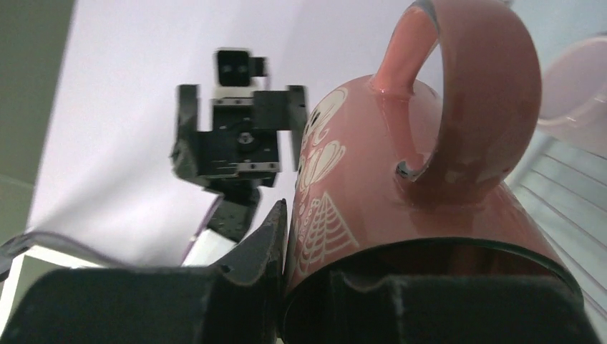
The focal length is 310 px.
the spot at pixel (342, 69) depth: 0.778 m.
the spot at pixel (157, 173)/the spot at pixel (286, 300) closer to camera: The spot at pixel (286, 300).
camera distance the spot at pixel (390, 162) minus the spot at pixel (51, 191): -0.750 m.
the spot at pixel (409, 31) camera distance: 0.102 m.
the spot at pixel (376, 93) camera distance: 0.128 m.
